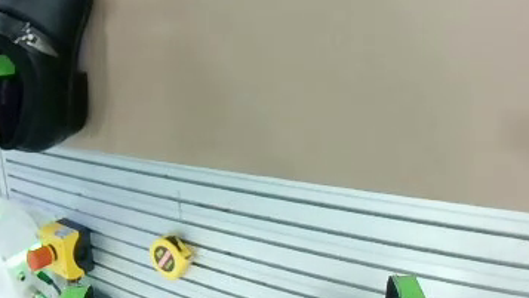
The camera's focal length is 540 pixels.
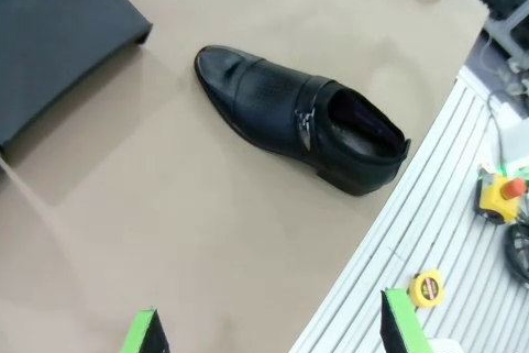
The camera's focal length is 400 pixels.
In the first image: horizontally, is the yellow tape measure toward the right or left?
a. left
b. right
a

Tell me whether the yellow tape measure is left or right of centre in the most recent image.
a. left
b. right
b

